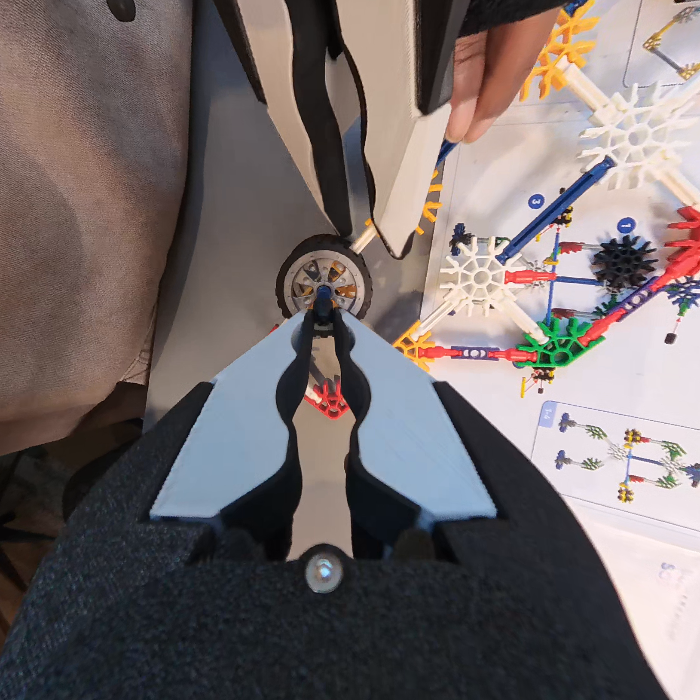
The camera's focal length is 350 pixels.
> If you measured from the camera, would point 631,216 or point 156,405 be closer?
point 631,216
> what is distance of point 169,403 to the camera
Use centimeters.
25.2
> please estimate depth for point 628,223
Use centimeters.
16.3
> Point 548,503 — depth in centimeters?
6.8
> Depth reading at point 565,8 in centimeters?
15.4
> Distance, point 631,216 to point 169,403 in centimeters?
29.3
> What's the as-the-crow-flies distance from point 156,405 to point 628,223 in centimeters?
30.4
> Let me know the depth of point 695,325. Use centimeters.
16.0
